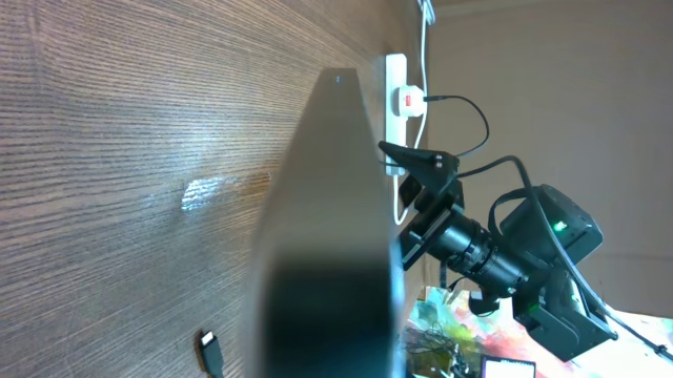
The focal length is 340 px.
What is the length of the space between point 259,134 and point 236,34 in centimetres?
7.3

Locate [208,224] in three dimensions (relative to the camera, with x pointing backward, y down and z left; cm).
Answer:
(-22.4, 2.2, 8.4)

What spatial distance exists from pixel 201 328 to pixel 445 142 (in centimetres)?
84.3

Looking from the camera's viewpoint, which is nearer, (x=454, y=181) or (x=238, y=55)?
(x=238, y=55)

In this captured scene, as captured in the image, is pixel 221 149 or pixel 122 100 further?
pixel 221 149

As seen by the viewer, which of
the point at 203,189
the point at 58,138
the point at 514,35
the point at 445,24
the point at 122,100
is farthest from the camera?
the point at 445,24

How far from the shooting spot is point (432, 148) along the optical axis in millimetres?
955

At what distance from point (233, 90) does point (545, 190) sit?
0.949ft

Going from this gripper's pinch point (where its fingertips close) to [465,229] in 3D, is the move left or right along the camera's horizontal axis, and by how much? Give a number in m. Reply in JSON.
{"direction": "right", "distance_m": 0.131}

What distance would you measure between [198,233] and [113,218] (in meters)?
0.056

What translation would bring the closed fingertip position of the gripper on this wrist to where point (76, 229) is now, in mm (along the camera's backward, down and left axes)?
(-57, -16, 117)

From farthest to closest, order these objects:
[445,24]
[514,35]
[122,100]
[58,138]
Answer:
[445,24]
[514,35]
[122,100]
[58,138]

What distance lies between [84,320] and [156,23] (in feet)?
0.508

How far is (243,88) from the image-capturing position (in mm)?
249

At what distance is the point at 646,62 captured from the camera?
0.728m

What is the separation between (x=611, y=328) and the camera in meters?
0.328

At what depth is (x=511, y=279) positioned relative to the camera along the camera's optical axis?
1.143ft

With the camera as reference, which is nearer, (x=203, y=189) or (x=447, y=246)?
(x=203, y=189)

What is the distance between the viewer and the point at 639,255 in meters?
0.791

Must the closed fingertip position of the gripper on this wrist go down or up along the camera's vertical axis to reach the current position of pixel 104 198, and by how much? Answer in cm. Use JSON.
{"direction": "up", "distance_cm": 2.9}

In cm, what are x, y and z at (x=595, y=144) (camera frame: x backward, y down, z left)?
(-79.0, -10.7, -60.5)

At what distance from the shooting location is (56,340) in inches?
5.75

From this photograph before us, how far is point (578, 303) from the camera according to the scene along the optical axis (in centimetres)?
32.9

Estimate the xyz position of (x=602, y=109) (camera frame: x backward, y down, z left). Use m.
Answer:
(-0.774, -0.185, -0.607)

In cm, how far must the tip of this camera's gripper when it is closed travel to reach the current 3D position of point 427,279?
101.0

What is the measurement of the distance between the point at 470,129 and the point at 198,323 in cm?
85.5

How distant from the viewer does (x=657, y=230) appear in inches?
30.29
